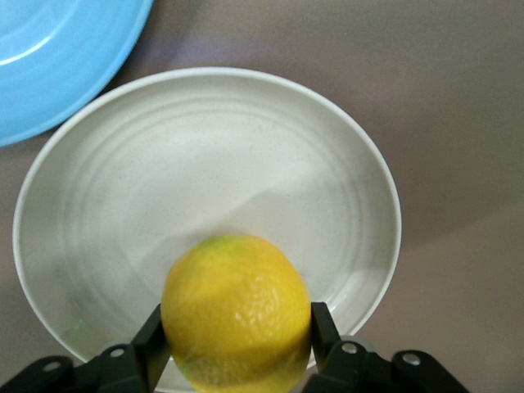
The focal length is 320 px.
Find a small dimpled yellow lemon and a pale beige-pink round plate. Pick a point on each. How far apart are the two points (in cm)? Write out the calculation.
Small dimpled yellow lemon: pixel (236, 311), depth ~ 12.0 cm
Pale beige-pink round plate: pixel (106, 205), depth ~ 17.2 cm
Offset across the image ~ 8.5 cm
Depth offset = 17.2 - 12.0 = 5.2 cm
Straight-line distance = sqrt(offset across the image**2 + depth offset**2) = sqrt(8.5**2 + 5.2**2) = 10.0 cm
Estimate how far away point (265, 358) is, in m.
0.12
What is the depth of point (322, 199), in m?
0.18
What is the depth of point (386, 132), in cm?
17.4
